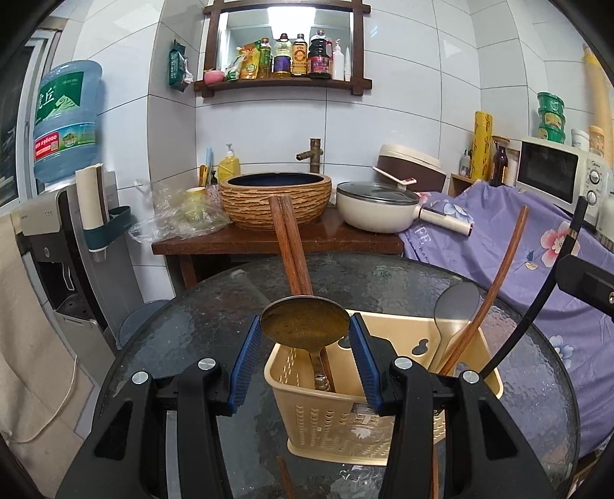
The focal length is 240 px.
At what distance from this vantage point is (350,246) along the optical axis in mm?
671

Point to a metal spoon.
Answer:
(304,320)

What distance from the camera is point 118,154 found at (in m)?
0.543

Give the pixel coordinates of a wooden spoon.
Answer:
(495, 284)

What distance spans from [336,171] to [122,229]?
2.958 ft

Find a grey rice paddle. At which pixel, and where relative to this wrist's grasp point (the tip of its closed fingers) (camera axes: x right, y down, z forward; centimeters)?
(456, 307), offset (10.3, -0.1, 0.5)

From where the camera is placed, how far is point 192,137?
34.12 inches

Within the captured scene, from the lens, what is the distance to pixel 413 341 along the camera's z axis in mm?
160

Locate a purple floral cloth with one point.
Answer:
(537, 245)

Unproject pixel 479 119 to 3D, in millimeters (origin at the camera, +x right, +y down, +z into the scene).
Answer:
(833, -663, 749)

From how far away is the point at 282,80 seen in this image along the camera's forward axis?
75.0 centimetres

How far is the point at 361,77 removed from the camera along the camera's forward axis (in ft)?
2.597

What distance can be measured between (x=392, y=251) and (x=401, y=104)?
0.762 m

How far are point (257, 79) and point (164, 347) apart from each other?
96.5cm

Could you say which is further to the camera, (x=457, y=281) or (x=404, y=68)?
(x=404, y=68)

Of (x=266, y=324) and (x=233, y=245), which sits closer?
(x=266, y=324)

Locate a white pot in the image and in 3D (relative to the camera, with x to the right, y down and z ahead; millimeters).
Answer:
(378, 207), at (209, -146, 649)

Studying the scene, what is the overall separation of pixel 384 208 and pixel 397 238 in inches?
4.63

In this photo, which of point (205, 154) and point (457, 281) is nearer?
point (457, 281)

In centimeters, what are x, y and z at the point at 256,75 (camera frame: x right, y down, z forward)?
(-20.1, -74.2, 73.2)

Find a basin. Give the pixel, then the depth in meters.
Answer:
[249,206], 0.656 meters

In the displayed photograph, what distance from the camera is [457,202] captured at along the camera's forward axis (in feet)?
2.748

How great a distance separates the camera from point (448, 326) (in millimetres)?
138
